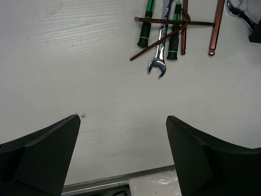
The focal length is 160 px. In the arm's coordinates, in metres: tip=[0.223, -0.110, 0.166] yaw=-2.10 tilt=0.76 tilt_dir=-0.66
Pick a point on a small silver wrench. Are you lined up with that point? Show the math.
Small silver wrench: at (160, 51)
Where the gripper would land if lowered vertically: (116, 98)
Gap right in the picture: about 0.079 m
Gap up in the picture: about 0.087 m
Picture right, in the arm's axes = (cos(yaw), sin(yaw)) = (cos(-2.10), sin(-2.10)) = (-0.505, -0.863)
Picture up, in the arm's axes = (-sin(yaw), cos(yaw)) = (0.863, -0.505)
Move = gap right * picture right + gap up * picture up = 0.079 * (-0.505, -0.863) + 0.087 * (0.863, -0.505) = (0.035, -0.112) m
Goal = tip + move = (0.223, -0.110) + (0.035, -0.112) = (0.258, -0.222) m
Distance to move = sqrt(0.035^2 + (-0.112)^2) = 0.117 m
Lined up (within 0.02 m)? 0.117 >= 0.02, so no
